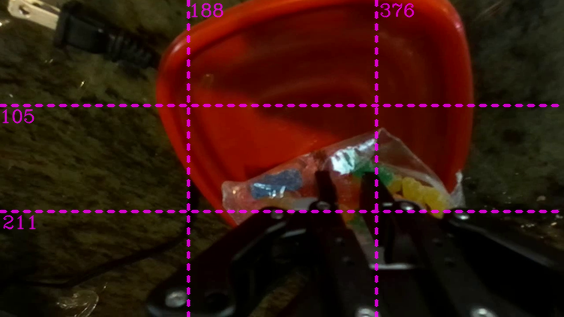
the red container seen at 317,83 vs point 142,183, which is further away point 142,183
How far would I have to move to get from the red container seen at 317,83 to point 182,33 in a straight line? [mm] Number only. 68
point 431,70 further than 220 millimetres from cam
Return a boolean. false
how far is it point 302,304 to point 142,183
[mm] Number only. 179
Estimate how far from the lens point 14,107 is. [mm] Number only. 193
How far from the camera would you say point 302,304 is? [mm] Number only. 82
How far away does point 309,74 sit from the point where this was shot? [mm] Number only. 161
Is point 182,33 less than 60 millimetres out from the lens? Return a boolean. false
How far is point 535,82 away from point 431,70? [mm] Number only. 56
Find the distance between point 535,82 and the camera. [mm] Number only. 158
